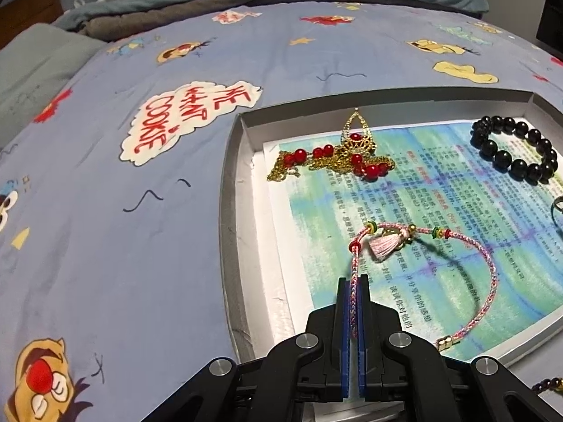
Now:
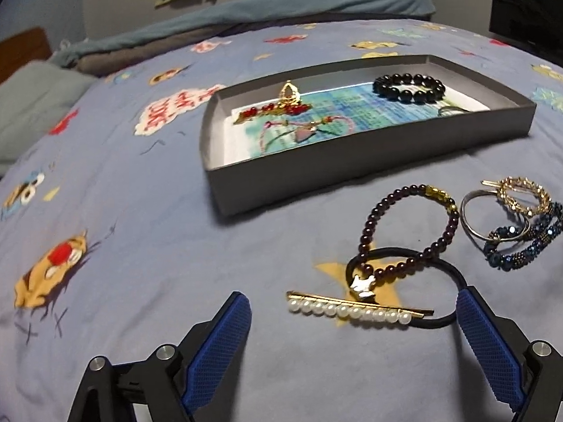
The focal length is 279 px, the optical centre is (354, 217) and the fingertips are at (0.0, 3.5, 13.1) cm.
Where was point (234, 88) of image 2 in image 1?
[271, 111]
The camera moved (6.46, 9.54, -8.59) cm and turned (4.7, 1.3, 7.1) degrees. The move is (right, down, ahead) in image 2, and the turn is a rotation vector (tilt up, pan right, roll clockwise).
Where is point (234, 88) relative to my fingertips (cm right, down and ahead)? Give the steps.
In image 1: (271, 111)
Lens distortion: too large to triangulate
Depth by eye: about 27.3 cm
Right of the camera: about -13.7 cm
Down from the camera: about -14.8 cm
Offset = (right, down, depth) - fingertips = (-13.7, -14.8, 27.3) - (0.0, 3.5, 13.1) = (-13.7, -18.3, 14.2) cm
If I closed now, would that point be between the fingertips? no
